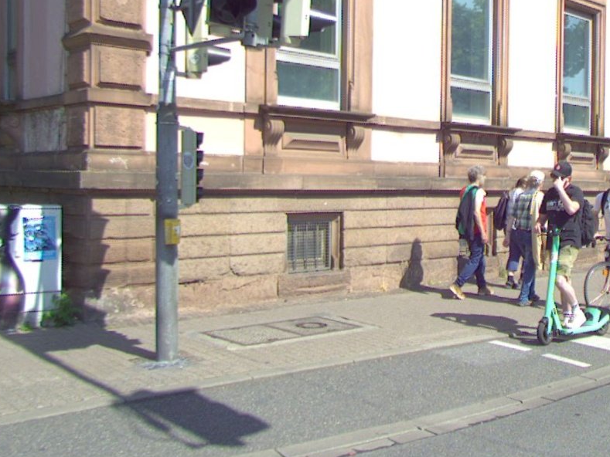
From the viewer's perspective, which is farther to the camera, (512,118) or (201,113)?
(512,118)

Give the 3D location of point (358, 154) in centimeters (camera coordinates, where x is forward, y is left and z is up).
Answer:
(1036, -73, 97)

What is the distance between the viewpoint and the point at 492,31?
12.2m

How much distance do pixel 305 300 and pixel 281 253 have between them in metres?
0.62

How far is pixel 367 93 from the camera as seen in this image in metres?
10.4

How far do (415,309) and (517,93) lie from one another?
5.11m

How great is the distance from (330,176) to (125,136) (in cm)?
268

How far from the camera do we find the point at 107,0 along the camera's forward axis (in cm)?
815

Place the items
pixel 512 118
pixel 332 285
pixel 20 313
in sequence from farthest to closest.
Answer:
pixel 512 118 → pixel 332 285 → pixel 20 313

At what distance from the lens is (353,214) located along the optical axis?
10307 mm

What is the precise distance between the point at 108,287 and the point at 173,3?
3157 millimetres

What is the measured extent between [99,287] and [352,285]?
3452 mm

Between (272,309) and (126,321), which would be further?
(272,309)

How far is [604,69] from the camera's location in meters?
14.1

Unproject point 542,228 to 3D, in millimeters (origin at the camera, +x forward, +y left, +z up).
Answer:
(7703, -2453, -7)

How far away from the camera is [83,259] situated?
26.9 ft

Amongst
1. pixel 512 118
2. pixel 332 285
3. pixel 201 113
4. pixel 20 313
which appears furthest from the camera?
pixel 512 118

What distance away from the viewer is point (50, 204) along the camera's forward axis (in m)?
8.90

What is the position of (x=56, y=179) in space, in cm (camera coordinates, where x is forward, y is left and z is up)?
(847, 257, 50)

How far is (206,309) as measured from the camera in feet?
29.2

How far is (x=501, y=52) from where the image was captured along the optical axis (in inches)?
480

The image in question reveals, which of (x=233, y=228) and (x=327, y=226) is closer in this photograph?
(x=233, y=228)

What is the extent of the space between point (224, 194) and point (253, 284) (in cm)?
112
